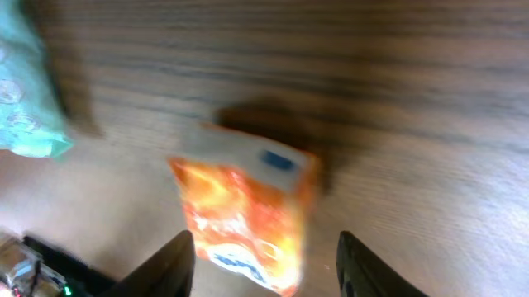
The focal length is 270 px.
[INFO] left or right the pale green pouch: Left
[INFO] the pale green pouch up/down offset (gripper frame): 17 mm up
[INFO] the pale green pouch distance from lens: 145 mm
